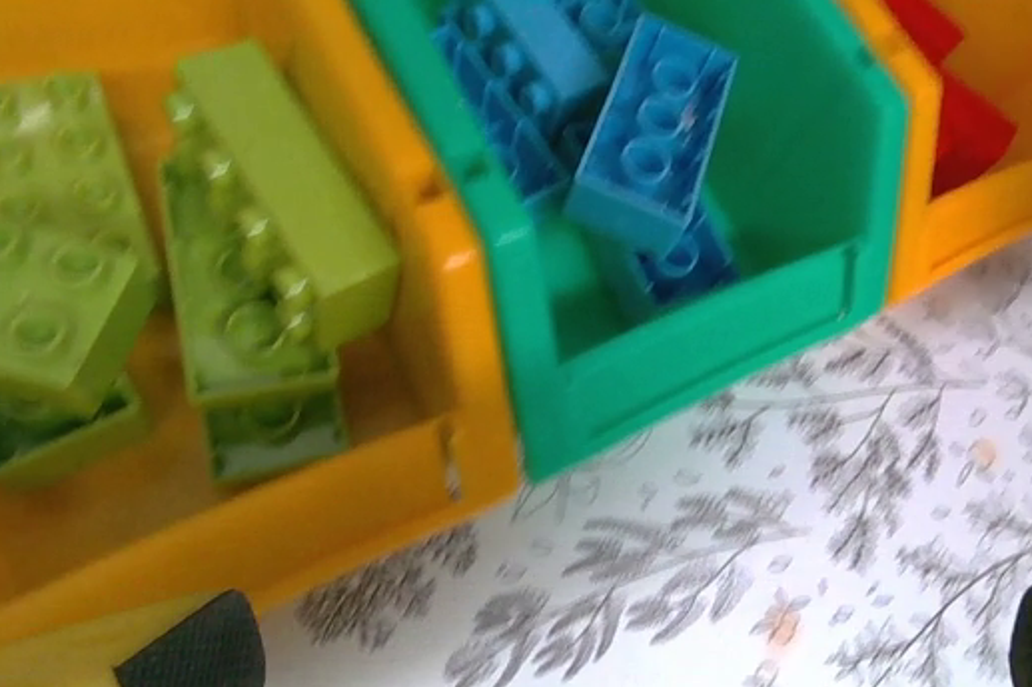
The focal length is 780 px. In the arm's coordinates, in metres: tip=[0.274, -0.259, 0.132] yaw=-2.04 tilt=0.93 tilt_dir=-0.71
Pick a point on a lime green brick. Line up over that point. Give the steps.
Lime green brick: pixel (318, 244)
Spot straight below the gripper: (493, 670)
Offset right in the image: about -0.050 m
Offset up in the image: about 0.079 m
Image right, in the arm's axes = (cos(yaw), sin(yaw)) = (cos(-2.04), sin(-2.04)) = (-0.452, -0.892)
Image up, in the arm's axes = (-sin(yaw), cos(yaw)) = (0.892, -0.452)
Move = offset right * image right + offset up * image up = -0.050 * (-0.452, -0.892) + 0.079 * (0.892, -0.452) = (0.093, 0.009) m
Goal = tip + move = (0.274, -0.259) + (0.093, 0.009) = (0.367, -0.250) m
Distance to move = sqrt(0.093^2 + 0.009^2) = 0.093 m
Lined up to begin with (within 0.02 m)? 0.093 >= 0.02, so no
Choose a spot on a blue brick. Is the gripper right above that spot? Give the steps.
Blue brick: pixel (641, 170)
Spot straight below the gripper: (493, 670)
Offset right in the image: about 0.025 m
Offset up in the image: about 0.121 m
Image right, in the arm's axes = (cos(yaw), sin(yaw)) = (cos(-2.04), sin(-2.04)) = (-0.452, -0.892)
Image up, in the arm's axes = (-sin(yaw), cos(yaw)) = (0.892, -0.452)
Move = offset right * image right + offset up * image up = 0.025 * (-0.452, -0.892) + 0.121 * (0.892, -0.452) = (0.097, -0.077) m
Goal = tip + move = (0.274, -0.259) + (0.097, -0.077) = (0.371, -0.336) m
Distance to move = sqrt(0.097^2 + (-0.077)^2) = 0.124 m
Lined up (within 0.02 m)? 0.124 >= 0.02, so no
